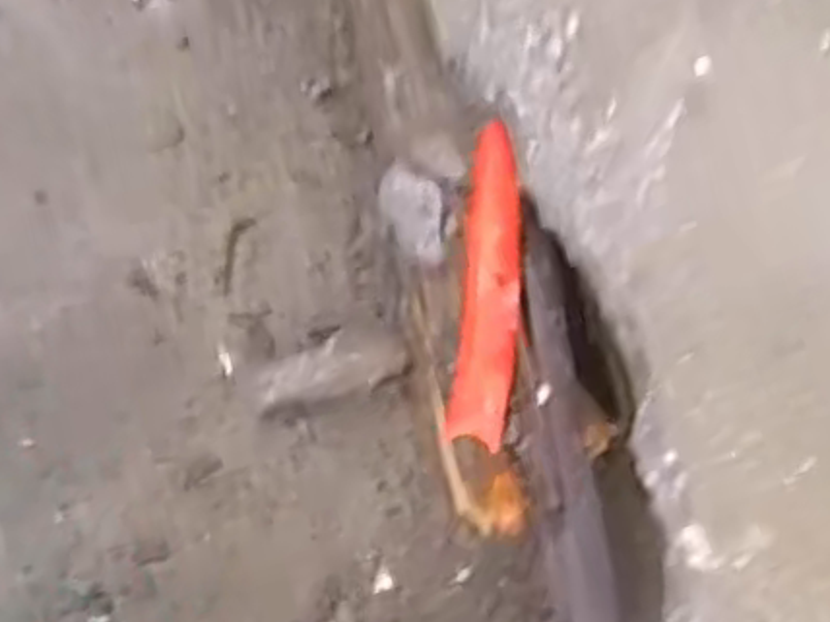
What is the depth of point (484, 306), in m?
0.456
